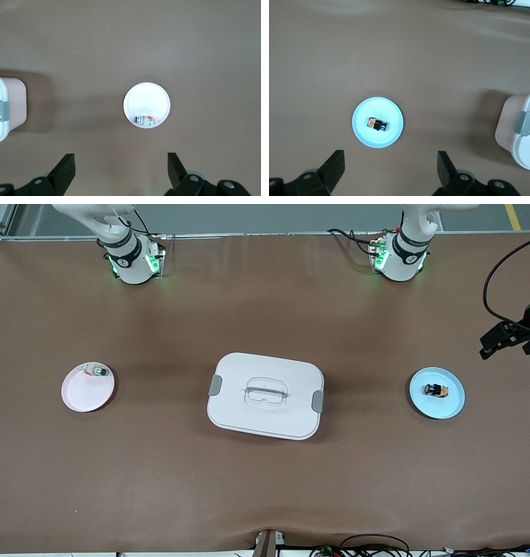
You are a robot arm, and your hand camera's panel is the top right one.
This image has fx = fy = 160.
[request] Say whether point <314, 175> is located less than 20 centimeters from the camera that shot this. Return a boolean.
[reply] True
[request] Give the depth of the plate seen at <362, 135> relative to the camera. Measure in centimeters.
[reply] 59.3 centimeters
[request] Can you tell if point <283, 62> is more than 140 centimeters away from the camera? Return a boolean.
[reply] False
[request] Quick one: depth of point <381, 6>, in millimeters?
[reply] 576 millimeters
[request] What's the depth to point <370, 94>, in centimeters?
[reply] 59.0 centimeters
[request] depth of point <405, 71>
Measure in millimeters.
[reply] 583 millimeters
